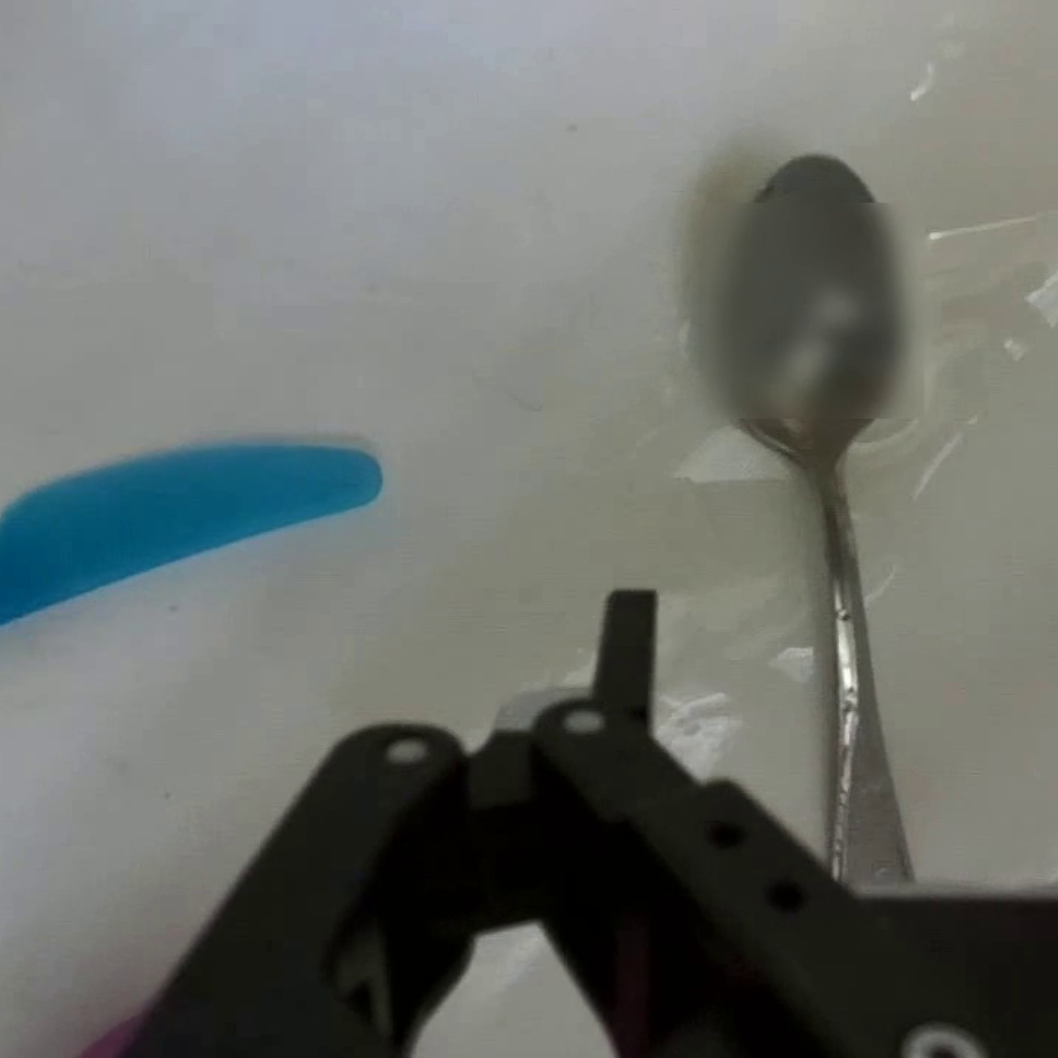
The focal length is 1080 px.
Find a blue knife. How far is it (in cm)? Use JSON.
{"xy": [87, 532], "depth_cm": 21.8}
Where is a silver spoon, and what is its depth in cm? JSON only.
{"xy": [819, 375], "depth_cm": 24.4}
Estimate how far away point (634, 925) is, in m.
0.101
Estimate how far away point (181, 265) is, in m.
0.216
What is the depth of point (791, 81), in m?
0.234
